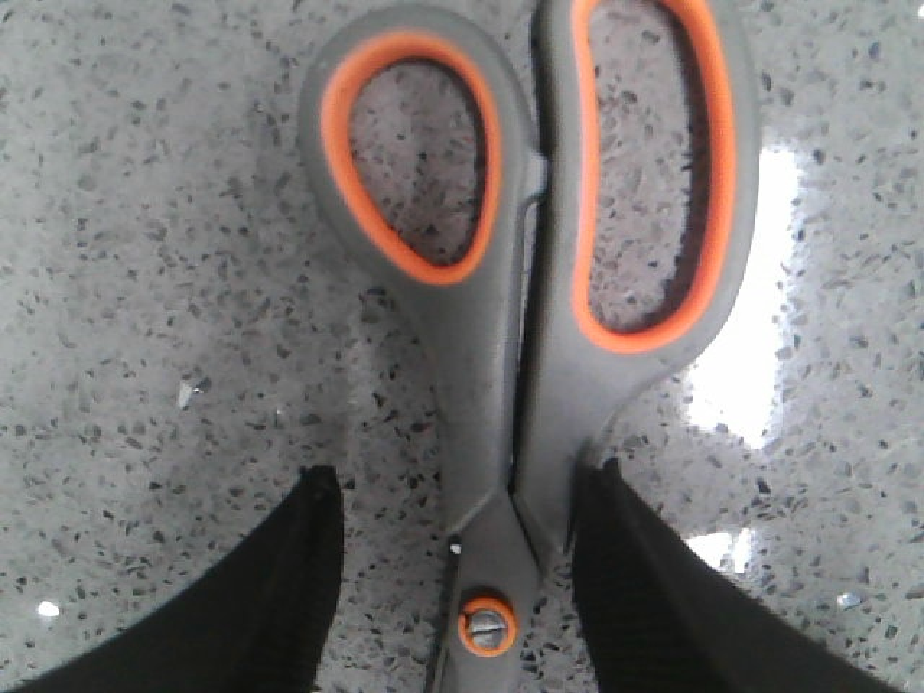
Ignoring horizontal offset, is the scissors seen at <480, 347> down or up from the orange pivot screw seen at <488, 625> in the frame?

up

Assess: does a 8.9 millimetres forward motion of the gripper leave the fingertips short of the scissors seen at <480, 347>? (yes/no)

yes

